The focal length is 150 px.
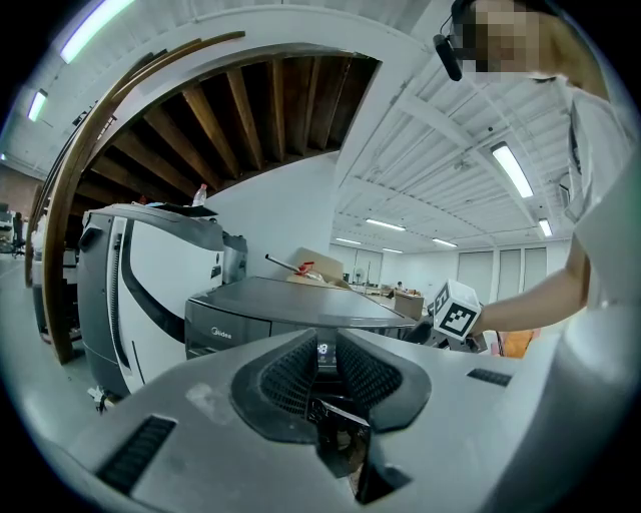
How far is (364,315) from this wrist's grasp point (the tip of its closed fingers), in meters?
0.331

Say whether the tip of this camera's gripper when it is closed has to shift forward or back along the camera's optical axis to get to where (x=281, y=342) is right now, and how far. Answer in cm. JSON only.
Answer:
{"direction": "back", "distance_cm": 2.6}

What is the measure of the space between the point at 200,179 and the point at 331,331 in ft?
5.836

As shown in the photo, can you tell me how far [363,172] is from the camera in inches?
88.63

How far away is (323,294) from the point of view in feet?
2.046

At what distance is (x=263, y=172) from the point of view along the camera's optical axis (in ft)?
5.119

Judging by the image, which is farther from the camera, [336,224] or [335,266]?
[336,224]

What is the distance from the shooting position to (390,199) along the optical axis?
2.700 metres

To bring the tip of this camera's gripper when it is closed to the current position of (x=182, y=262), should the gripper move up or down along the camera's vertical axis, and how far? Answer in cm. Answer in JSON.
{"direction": "up", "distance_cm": 3.0}

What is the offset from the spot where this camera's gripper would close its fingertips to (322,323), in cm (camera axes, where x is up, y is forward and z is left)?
(-8.9, 19.3, 0.7)

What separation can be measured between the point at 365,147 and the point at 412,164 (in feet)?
2.374

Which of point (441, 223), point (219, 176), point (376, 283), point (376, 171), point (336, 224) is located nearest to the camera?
point (219, 176)

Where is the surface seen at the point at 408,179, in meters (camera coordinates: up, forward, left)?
(1.239, 2.126, -1.415)

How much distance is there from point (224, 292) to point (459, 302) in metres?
0.534

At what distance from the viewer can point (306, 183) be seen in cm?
173.1

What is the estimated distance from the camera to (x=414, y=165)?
1773 millimetres

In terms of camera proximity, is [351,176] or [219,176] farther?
[351,176]

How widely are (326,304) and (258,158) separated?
5.219ft

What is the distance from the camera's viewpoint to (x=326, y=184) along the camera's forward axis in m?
1.801

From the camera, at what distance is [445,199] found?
2319mm

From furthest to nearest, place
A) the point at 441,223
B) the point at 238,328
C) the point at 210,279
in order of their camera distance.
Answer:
the point at 441,223 > the point at 210,279 > the point at 238,328

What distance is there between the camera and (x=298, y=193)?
1712mm

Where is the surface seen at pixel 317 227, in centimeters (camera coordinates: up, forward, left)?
(33.1, 179.2, 4.2)

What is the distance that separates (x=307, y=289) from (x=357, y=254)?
4679 millimetres

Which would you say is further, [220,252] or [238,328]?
[220,252]

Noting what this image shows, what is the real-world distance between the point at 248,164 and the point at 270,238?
867 mm

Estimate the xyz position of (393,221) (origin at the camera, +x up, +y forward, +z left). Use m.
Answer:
(0.907, 3.804, -1.929)
